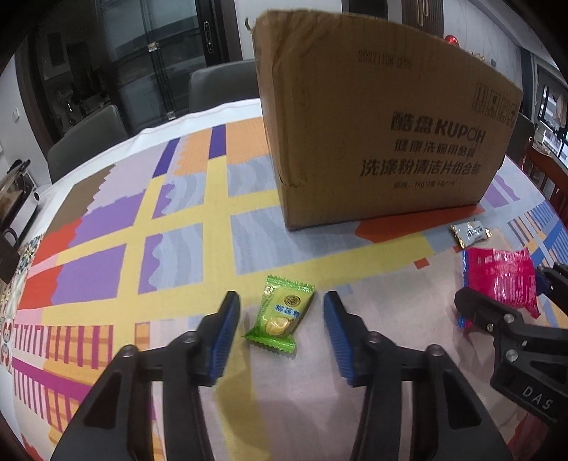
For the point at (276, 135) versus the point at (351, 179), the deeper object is the point at (351, 179).
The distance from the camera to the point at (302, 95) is 3.5 inches.
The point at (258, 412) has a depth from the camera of 3.7 inches.
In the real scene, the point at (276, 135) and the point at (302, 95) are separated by 1.2 inches, point to point.
